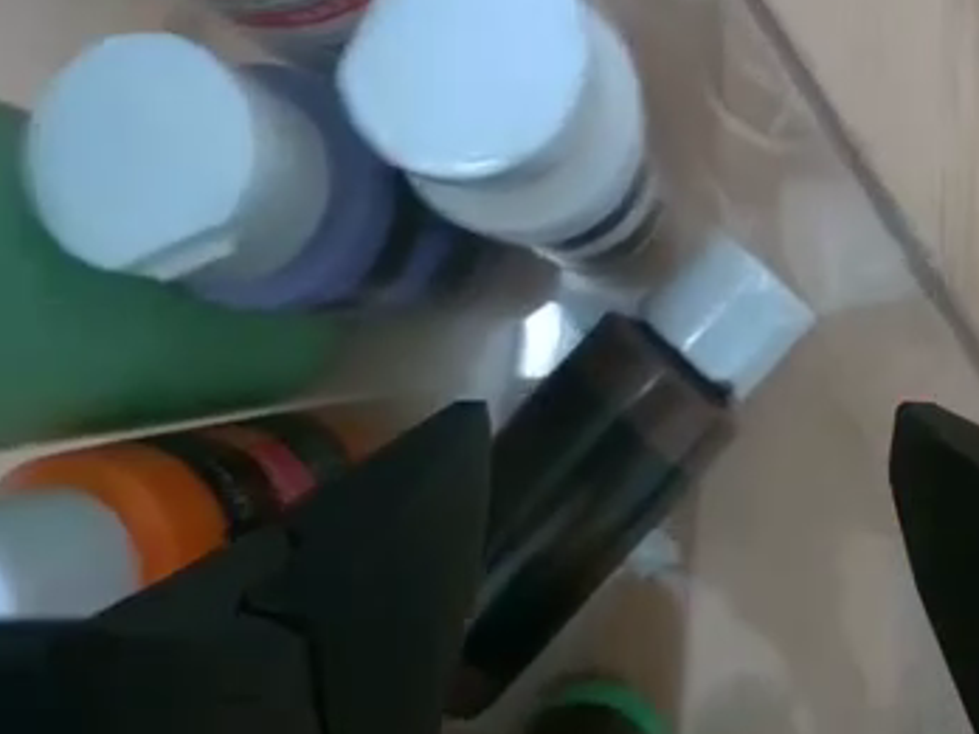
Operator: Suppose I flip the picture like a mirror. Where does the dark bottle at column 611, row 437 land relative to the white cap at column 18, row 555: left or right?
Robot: left
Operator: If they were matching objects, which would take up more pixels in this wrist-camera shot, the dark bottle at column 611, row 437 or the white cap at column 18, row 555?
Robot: the white cap
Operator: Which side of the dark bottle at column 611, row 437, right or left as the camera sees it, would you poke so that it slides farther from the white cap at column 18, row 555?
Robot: left
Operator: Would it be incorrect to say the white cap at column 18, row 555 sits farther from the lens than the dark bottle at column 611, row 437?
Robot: yes
